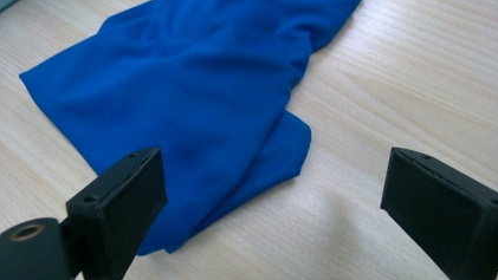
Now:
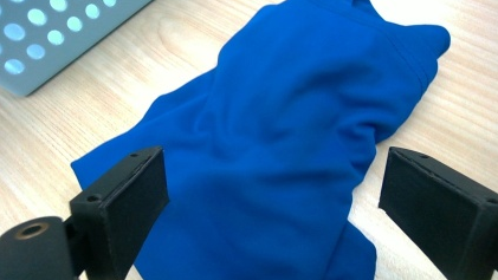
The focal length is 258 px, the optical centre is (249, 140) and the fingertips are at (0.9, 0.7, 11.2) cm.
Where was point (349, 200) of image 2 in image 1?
[287, 94]
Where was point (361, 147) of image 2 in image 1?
[298, 47]
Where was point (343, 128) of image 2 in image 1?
[282, 30]
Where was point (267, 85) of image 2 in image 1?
out of view
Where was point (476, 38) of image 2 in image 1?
out of view
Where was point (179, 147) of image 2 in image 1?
[126, 54]
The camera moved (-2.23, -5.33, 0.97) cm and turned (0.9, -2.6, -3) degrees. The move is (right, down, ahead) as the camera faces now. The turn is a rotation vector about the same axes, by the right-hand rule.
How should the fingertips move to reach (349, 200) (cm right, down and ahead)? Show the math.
Same point in image 1: (287, 94)
Lens distortion: small
Corrected for the turn = (287, 94) rotated by (-0.9, 2.6, 3) degrees = (301, 100)
Shift in y = 100 - 200 = -100 px
Pixels from centre = 100 - 140 = -40 px
Depth = (focal length · move down - pixels from centre · move ahead) / shift = (258 · (-5.33) - (-40) · 0.97) / (-100) = (-1375.14 - (-38.8)) / (-100) = -1336.34 / (-100) = 13.4 cm
Right of the camera = (x - centre x) · depth / focal length = (349 - 249) · 13.4 / 258 = 5.2 cm
Down from the camera = (y - centre y) · depth / focal length = (200 - 140) · 13.4 / 258 = 3.1 cm
From the fingertips = (right, down, depth) - fingertips = (5.2, 3.1, 13.4) - (0.9, 0.7, 11.2) = (4.3, 2.4, 2.2) cm
Between the fingers? no
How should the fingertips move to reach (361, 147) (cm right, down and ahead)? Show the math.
Same point in image 1: (298, 47)
Lens distortion: small
Corrected for the turn = (298, 47) rotated by (-0.9, 2.6, 3) degrees = (315, 54)
Shift in y = 54 - 147 = -93 px
Pixels from centre = 54 - 140 = -86 px
Depth = (focal length · move down - pixels from centre · move ahead) / shift = (258 · (-5.33) - (-86) · 0.97) / (-93) = (-1375.14 - (-83.42)) / (-93) = -1291.72 / (-93) = 13.9 cm
Right of the camera = (x - centre x) · depth / focal length = (361 - 249) · 13.9 / 258 = 6.0 cm
Down from the camera = (y - centre y) · depth / focal length = (147 - 140) · 13.9 / 258 = 0.4 cm
From the fingertips = (right, down, depth) - fingertips = (6.0, 0.4, 13.9) - (0.9, 0.7, 11.2) = (5.1, -0.3, 2.7) cm
Between the fingers? no
